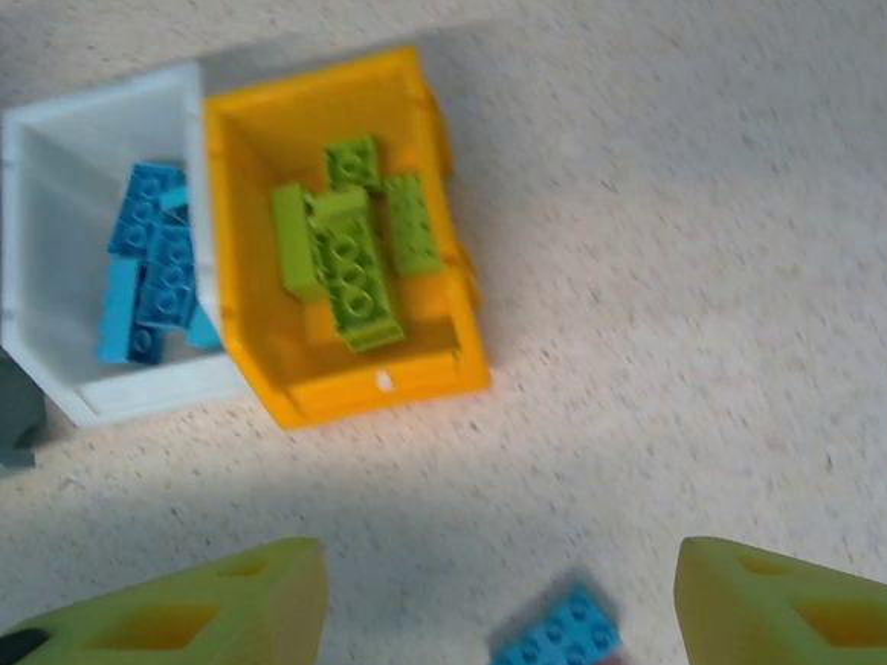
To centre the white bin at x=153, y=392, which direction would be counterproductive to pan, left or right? Right.
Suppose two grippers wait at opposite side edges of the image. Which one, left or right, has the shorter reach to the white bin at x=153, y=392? Left.
